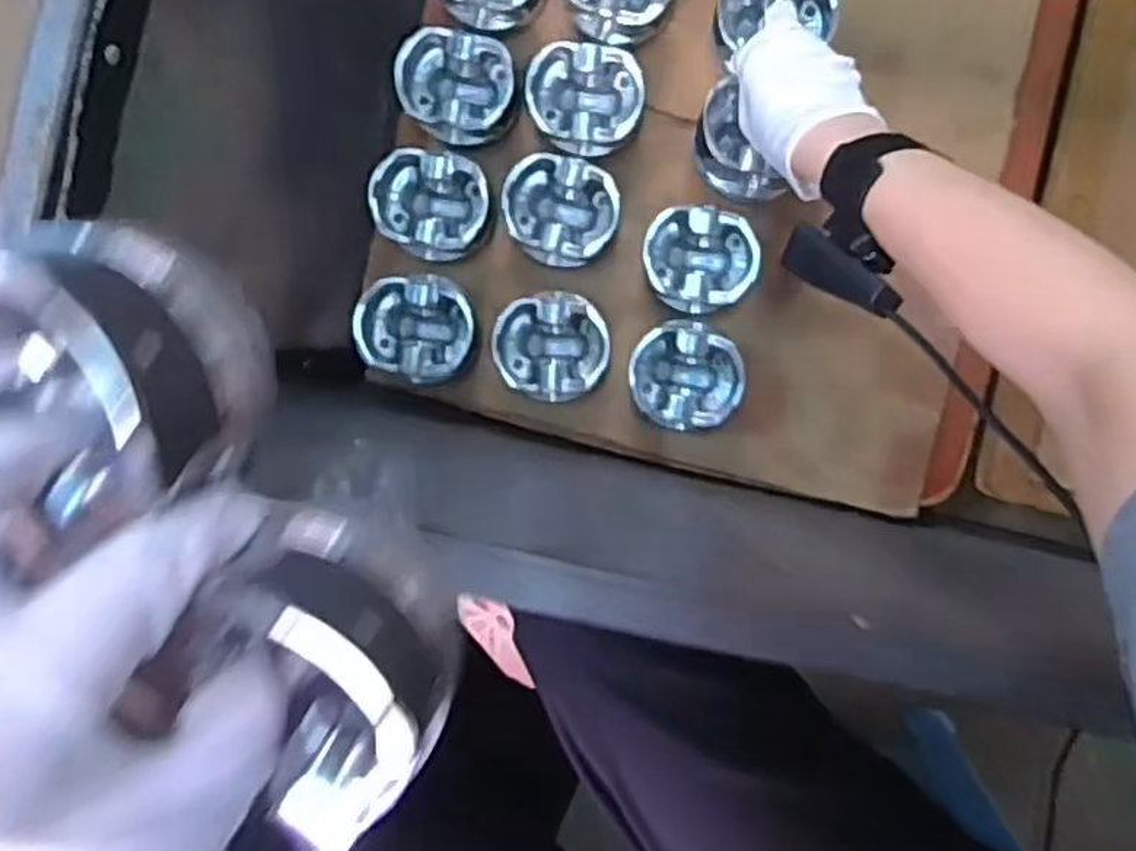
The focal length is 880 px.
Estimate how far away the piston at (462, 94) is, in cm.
68.3
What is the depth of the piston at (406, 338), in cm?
68.4
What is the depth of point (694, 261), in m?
0.66
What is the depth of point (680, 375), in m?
0.66
